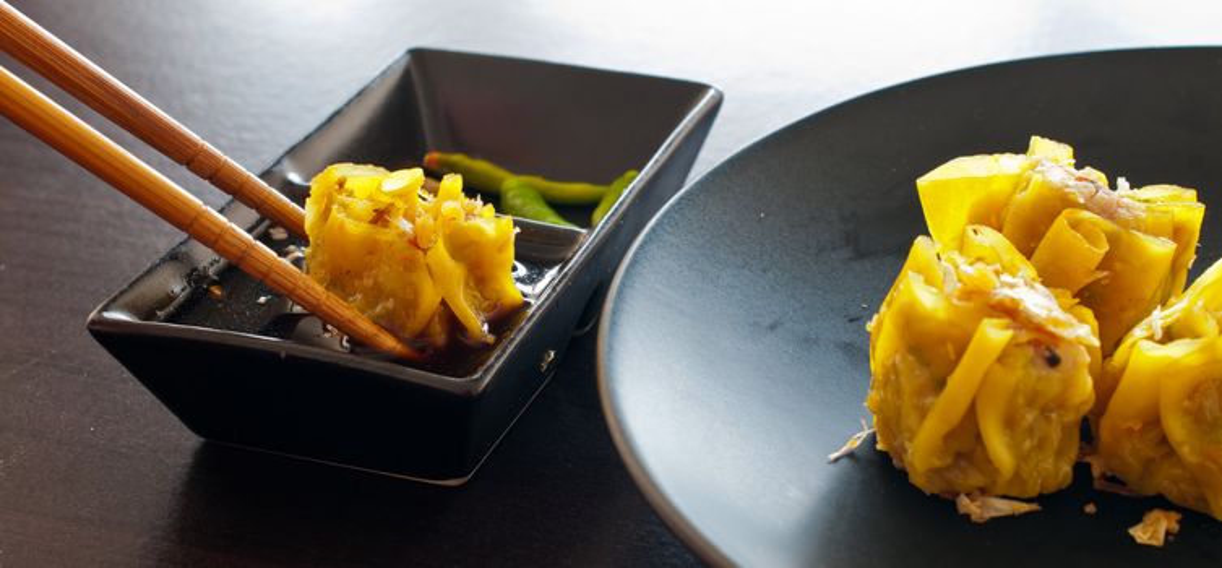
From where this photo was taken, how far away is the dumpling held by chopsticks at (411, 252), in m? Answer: Looks like 0.345 m.
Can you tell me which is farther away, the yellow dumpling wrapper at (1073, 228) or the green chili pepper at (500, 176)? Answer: The green chili pepper, I'd say.
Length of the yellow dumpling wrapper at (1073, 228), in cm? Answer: I'd put the yellow dumpling wrapper at (1073, 228) at 4.8 cm.
